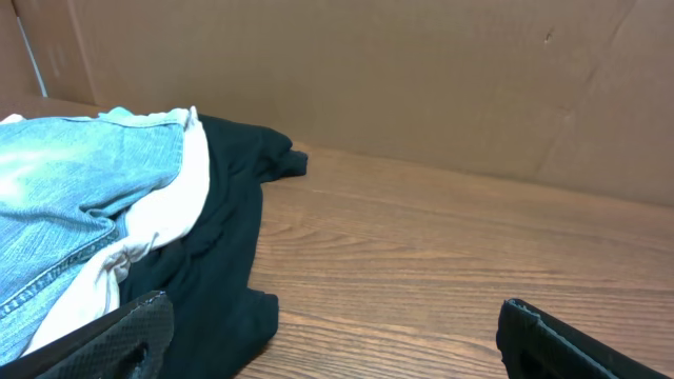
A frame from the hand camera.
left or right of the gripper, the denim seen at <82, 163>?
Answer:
left
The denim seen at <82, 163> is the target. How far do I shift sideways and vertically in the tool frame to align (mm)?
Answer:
260 left, 54 down
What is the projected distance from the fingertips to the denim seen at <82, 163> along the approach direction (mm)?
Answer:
249
